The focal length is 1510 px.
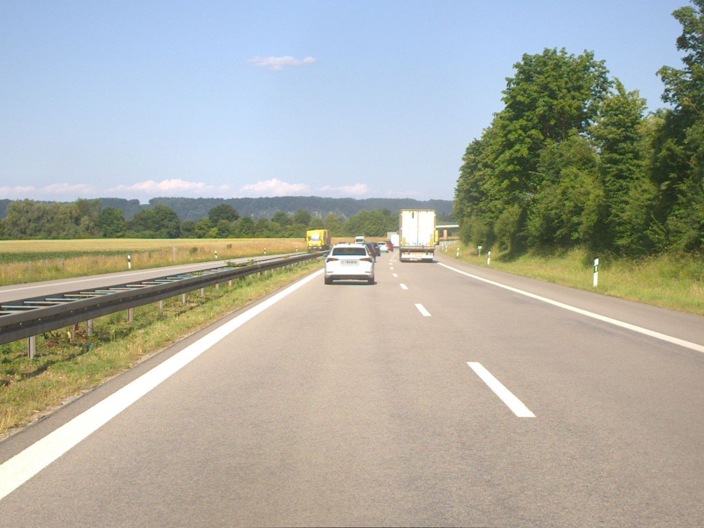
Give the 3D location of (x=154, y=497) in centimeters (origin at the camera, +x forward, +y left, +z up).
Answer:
(902, 118, -138)

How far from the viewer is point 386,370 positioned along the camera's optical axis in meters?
17.9

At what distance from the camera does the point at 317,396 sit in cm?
1478

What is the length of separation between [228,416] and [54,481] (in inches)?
143

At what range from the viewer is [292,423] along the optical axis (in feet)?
41.2

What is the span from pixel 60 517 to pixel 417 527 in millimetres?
1969

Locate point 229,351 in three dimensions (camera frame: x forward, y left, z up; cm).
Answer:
(2042, 166, -118)

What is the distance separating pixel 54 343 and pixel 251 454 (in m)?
10.1

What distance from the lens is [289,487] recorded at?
9399 millimetres

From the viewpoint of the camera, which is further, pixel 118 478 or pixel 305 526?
pixel 118 478

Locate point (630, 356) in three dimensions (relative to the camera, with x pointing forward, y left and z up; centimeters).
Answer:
(2034, -376, -124)

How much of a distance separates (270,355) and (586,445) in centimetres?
876

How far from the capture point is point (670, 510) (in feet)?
28.3

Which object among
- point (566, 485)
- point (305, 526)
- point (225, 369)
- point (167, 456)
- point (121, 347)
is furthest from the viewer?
point (121, 347)

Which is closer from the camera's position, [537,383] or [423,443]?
[423,443]

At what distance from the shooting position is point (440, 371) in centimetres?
1777

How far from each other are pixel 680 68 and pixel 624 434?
4320 cm

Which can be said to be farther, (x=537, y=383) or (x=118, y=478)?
(x=537, y=383)

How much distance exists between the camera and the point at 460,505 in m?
8.80

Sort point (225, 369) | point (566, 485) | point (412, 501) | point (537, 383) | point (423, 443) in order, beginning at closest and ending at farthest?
point (412, 501), point (566, 485), point (423, 443), point (537, 383), point (225, 369)

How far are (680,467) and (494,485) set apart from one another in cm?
158

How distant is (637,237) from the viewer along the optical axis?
210ft

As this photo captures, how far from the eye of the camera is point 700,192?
53.7 metres
